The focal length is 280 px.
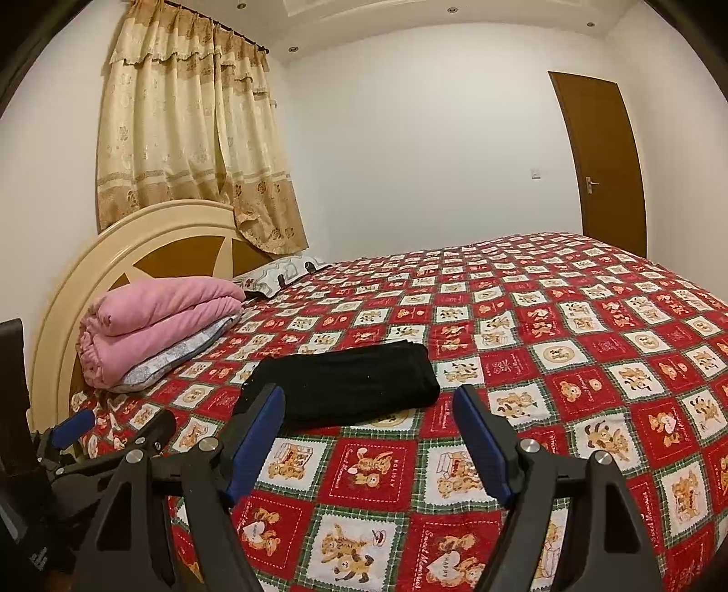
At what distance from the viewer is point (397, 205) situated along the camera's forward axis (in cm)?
225.2

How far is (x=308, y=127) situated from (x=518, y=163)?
1.905 meters

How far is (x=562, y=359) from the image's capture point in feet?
1.144

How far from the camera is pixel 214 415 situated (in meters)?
0.402

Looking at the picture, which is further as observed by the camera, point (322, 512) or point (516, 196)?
point (516, 196)

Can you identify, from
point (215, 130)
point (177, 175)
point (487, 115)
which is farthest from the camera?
point (487, 115)

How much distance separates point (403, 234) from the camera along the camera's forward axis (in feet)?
7.657

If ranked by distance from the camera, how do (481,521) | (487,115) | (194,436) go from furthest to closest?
1. (487,115)
2. (194,436)
3. (481,521)

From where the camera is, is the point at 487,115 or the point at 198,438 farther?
the point at 487,115

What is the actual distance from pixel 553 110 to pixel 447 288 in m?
2.406

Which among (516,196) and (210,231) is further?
(516,196)

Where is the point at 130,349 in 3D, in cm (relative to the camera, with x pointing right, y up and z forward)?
(-57.3, -8.3, 49.8)

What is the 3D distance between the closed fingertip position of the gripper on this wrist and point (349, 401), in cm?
23.7

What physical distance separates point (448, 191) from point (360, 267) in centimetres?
129.0

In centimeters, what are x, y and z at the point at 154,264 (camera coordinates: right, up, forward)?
(-87.8, 20.6, 89.9)

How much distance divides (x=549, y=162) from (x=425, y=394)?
256.2 centimetres

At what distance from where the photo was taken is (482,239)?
7.182 ft

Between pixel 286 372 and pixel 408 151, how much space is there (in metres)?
2.254

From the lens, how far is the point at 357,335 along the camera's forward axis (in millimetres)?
621

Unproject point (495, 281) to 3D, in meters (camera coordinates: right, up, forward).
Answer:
(0.388, 0.101, 0.780)

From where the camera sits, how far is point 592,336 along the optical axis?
1.221 ft

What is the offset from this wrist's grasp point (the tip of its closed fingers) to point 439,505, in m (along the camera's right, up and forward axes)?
(0.067, -0.141, 0.082)

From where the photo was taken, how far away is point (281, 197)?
5.844ft

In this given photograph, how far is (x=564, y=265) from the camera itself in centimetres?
77.1

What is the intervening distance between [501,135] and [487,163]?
31.6 centimetres

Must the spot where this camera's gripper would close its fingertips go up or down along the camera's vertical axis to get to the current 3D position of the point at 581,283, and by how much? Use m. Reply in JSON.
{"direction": "up", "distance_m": 0.119}

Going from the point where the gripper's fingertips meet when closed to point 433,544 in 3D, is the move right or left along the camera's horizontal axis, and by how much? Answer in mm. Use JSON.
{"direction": "right", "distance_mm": 56}
